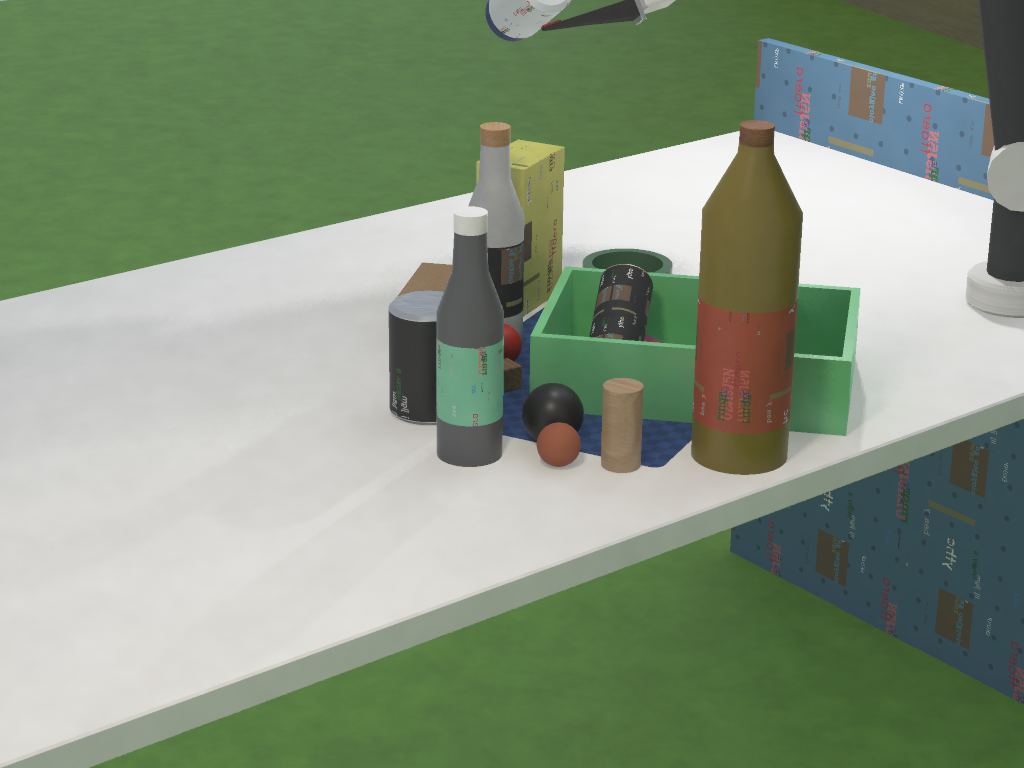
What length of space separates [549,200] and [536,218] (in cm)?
3.2

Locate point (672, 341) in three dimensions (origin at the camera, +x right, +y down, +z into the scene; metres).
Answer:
(0.164, -0.044, 2.248)

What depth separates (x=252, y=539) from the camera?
183.7 centimetres

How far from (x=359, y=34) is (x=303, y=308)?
3983 mm

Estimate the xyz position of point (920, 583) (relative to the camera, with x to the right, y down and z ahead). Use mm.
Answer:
(553, 270, 2971)

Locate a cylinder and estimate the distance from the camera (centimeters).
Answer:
(622,425), 194.7 centimeters

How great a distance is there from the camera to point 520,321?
222.6 cm

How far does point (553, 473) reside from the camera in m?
1.964

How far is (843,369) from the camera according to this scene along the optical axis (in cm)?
202.1

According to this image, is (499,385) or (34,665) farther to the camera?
(499,385)

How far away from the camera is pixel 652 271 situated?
2.370 metres

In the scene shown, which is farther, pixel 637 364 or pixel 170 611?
pixel 637 364

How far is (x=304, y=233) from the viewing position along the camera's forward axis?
8.427 ft

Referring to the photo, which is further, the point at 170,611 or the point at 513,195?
the point at 513,195

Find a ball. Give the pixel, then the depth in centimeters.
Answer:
(552, 408), 198.7 centimeters

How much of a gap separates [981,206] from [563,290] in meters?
0.735

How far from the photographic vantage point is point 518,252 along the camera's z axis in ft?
7.191

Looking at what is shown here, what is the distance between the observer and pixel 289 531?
1.851 meters

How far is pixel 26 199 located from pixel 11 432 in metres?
2.857
